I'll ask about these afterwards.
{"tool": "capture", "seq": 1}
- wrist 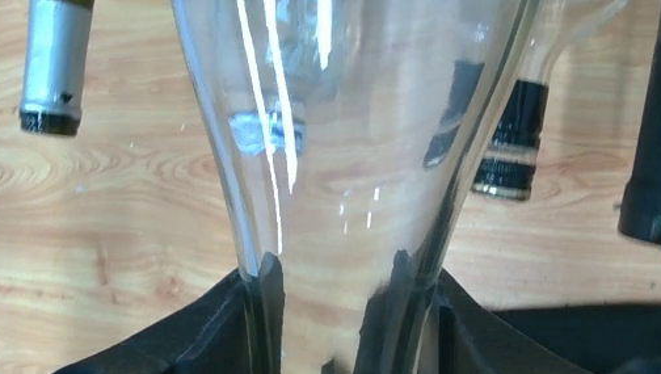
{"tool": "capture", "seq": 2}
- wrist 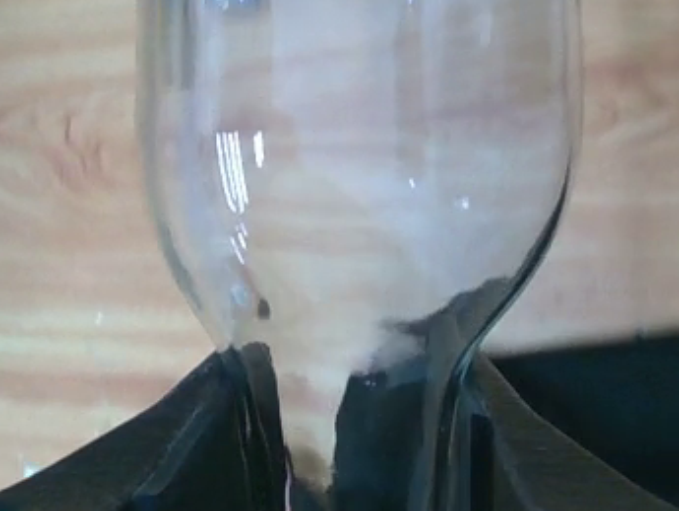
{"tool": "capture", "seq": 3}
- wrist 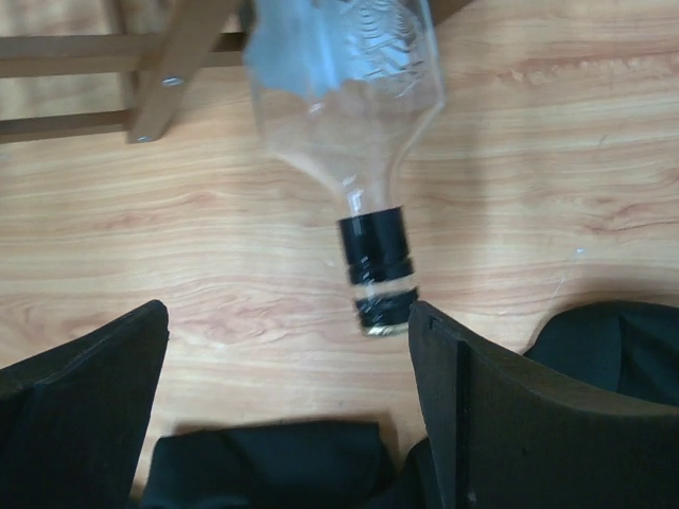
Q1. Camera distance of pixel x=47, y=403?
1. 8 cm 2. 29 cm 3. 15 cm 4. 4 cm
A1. 1

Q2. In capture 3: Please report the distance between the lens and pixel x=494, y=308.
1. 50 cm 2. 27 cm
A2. 2

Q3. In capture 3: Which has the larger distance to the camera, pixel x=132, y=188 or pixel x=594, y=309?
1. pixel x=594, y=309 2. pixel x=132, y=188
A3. 2

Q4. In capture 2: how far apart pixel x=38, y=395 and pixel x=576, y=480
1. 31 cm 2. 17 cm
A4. 1

